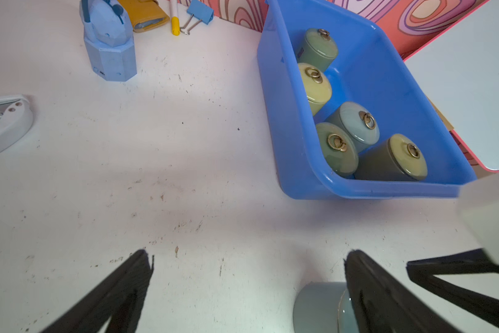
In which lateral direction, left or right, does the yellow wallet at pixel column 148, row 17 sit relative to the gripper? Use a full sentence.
Measured against the claw, the yellow wallet at pixel column 148, row 17 lies left.
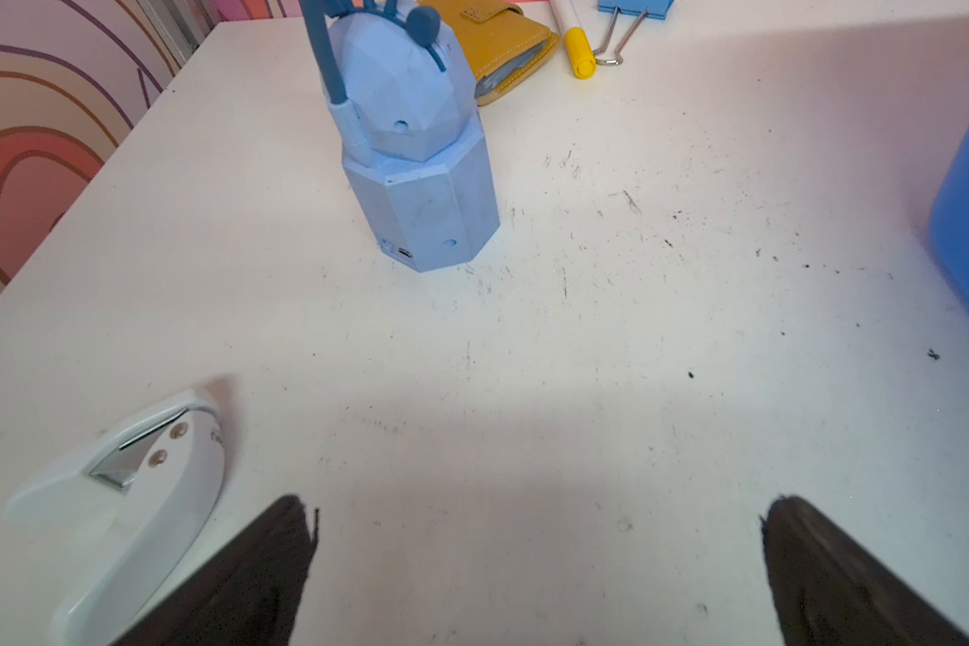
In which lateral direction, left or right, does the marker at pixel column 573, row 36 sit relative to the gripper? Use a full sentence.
Measured against the claw, the marker at pixel column 573, row 36 lies right.
